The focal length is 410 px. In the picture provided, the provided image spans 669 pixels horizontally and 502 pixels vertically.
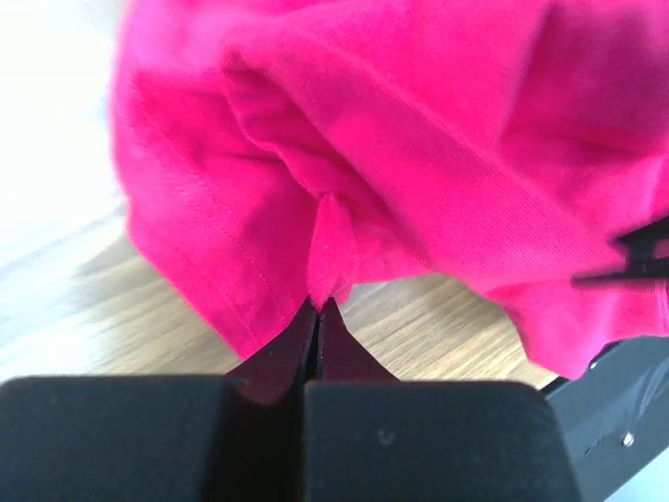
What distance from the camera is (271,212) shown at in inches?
5.97

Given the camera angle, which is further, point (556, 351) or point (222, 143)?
point (556, 351)

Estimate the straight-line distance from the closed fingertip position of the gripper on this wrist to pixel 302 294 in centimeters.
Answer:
1.7

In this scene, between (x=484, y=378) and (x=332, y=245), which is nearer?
(x=332, y=245)

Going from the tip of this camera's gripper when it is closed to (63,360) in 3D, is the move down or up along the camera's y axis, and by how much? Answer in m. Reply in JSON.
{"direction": "down", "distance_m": 0.018}

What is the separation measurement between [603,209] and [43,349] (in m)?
0.211

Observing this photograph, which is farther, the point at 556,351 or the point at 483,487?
the point at 556,351

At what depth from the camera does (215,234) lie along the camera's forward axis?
0.481ft

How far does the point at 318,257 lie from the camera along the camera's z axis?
12.8 centimetres

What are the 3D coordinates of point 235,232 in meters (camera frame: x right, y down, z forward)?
(-0.037, -0.008, 0.148)

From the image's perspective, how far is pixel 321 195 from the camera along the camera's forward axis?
0.136 m

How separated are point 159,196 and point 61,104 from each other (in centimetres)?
3.9

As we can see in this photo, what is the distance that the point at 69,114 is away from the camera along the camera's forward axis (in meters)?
0.128

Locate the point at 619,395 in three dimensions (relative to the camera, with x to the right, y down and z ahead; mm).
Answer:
(194, 96, 278)

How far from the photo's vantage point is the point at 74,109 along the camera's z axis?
12.8 cm

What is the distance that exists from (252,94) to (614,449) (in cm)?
33.7

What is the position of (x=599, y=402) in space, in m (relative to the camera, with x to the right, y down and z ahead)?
(0.176, 0.098, 0.272)

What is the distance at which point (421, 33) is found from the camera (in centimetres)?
11.2

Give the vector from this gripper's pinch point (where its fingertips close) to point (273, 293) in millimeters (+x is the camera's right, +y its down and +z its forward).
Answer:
(-19, -4, 11)

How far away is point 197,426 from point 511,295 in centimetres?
14.7

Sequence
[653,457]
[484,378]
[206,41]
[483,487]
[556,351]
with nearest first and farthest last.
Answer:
[483,487] < [206,41] < [556,351] < [484,378] < [653,457]

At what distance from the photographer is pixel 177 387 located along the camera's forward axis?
0.033 m

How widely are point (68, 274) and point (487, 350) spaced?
198mm

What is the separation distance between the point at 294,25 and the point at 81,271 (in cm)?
10.7

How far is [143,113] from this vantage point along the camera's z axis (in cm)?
13.0

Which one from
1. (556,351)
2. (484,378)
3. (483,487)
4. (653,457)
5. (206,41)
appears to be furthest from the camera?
(653,457)

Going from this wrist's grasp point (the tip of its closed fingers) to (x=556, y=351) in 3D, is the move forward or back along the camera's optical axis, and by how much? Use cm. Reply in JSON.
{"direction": "forward", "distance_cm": 2.0}
